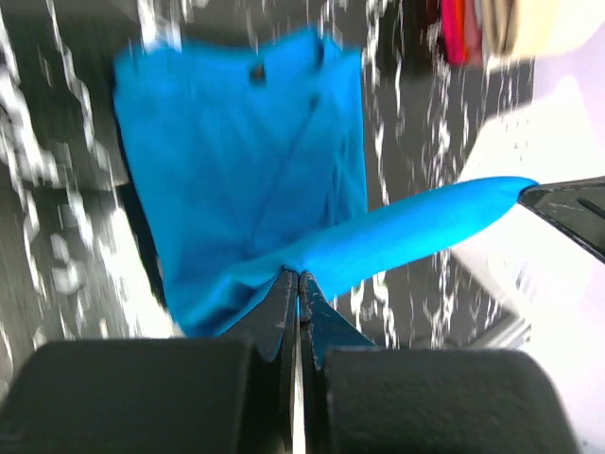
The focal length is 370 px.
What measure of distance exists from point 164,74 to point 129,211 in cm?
10.2

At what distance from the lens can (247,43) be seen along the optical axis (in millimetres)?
300

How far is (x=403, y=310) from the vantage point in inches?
19.54

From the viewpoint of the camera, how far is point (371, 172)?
16.31 inches

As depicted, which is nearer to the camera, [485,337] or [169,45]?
[169,45]

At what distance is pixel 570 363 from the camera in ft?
2.47

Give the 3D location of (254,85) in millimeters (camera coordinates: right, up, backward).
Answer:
(-41, 121, -308)

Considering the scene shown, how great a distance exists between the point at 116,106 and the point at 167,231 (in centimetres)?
9.4

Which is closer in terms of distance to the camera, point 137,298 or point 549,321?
point 137,298

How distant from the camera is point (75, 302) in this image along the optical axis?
25.7cm

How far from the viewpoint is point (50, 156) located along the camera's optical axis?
234mm

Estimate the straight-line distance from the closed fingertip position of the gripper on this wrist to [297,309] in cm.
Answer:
4.6

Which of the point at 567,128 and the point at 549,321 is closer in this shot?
the point at 567,128

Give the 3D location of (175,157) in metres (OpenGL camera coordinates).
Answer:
(-0.098, 0.055, -0.279)

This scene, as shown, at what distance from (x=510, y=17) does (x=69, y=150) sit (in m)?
0.42

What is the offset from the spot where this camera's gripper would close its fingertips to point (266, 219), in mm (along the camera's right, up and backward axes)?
(-32, 29, -183)

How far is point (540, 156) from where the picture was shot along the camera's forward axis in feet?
1.85

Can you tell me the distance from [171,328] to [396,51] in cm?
36.5

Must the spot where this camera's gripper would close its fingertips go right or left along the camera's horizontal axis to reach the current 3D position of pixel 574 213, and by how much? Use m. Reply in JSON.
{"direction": "right", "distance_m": 0.190}

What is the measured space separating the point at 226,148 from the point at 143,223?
89mm

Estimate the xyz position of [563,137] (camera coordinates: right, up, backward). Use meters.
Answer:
(0.367, 0.131, -0.514)

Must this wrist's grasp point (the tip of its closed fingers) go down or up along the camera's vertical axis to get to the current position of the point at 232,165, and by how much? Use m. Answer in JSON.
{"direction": "up", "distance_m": 0.073}

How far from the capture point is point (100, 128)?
0.25 metres

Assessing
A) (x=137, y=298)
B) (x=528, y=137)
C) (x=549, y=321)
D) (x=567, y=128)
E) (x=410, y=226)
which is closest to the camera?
(x=410, y=226)

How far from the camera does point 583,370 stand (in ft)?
2.41

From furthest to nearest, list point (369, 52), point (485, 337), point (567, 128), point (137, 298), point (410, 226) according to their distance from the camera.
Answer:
point (485, 337), point (567, 128), point (369, 52), point (137, 298), point (410, 226)

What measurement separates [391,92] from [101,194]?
314 mm
